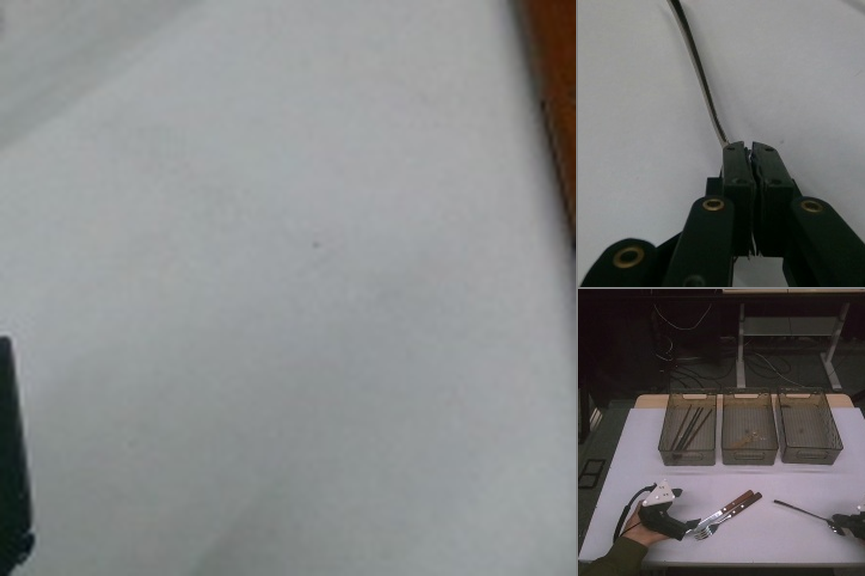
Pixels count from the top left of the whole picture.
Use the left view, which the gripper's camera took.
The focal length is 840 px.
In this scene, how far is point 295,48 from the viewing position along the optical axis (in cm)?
20.3

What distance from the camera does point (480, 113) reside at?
189mm

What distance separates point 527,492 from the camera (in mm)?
131

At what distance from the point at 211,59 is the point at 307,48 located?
0.02 metres

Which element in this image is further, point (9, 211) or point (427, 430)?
point (9, 211)

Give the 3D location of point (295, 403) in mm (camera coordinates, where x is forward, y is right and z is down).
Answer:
(142, 2, 20)

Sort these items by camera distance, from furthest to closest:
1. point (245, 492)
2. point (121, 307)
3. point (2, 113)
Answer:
point (2, 113), point (121, 307), point (245, 492)

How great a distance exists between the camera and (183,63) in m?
0.20

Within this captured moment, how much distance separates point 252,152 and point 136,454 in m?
0.07

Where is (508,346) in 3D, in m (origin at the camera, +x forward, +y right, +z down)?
(0.149, 0.040, 0.010)

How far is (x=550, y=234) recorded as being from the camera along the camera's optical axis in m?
0.17

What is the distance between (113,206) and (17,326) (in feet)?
0.10

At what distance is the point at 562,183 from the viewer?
169 mm

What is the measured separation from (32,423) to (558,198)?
4.38 inches

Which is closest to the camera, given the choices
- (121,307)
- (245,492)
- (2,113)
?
(245,492)

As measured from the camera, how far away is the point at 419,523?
12.8 cm

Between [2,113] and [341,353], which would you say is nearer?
[341,353]

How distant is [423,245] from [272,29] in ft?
0.25

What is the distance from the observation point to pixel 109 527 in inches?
5.03

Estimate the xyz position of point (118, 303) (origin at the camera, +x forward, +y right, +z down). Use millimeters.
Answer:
(154, -30, 3)

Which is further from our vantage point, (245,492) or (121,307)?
(121,307)

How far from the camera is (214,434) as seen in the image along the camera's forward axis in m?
0.14
